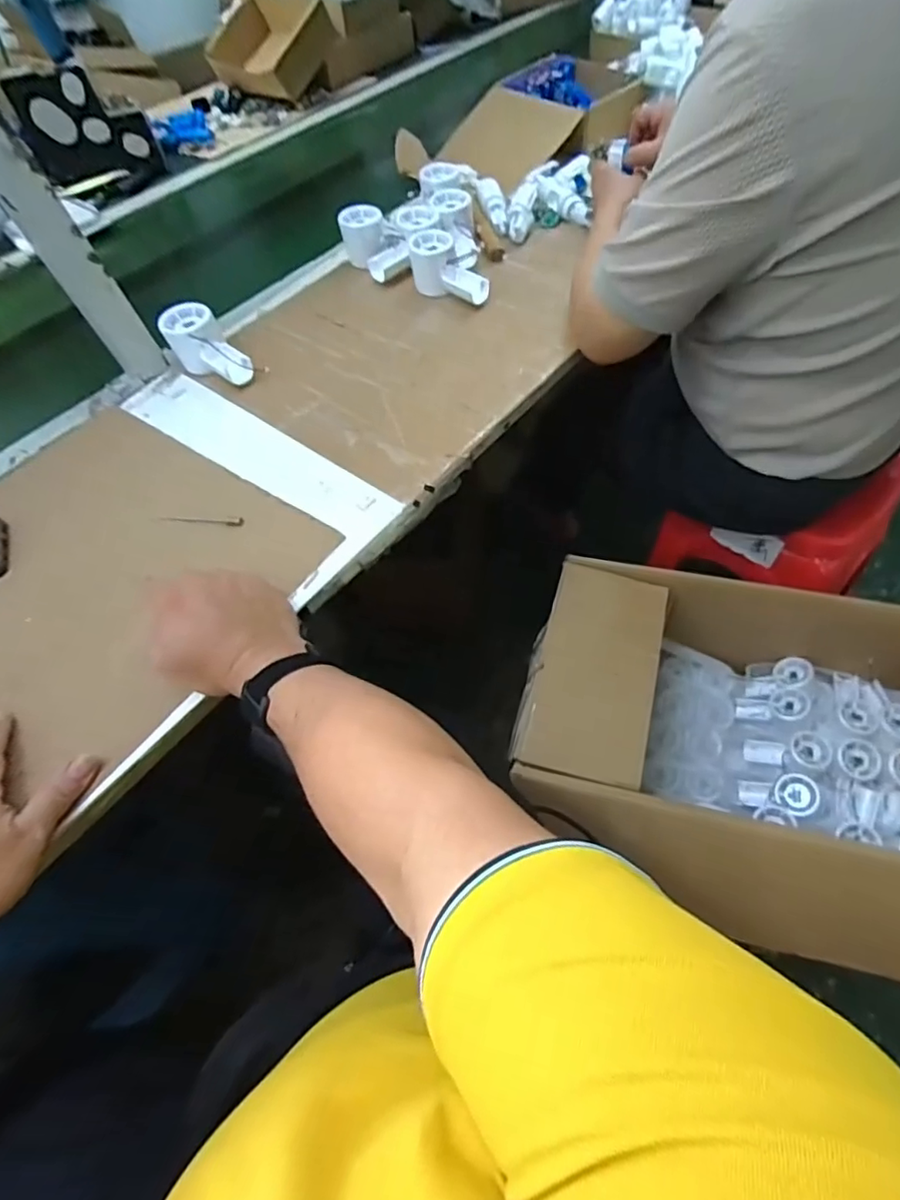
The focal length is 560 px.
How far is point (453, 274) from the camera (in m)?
0.699
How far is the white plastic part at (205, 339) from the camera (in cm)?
65.8
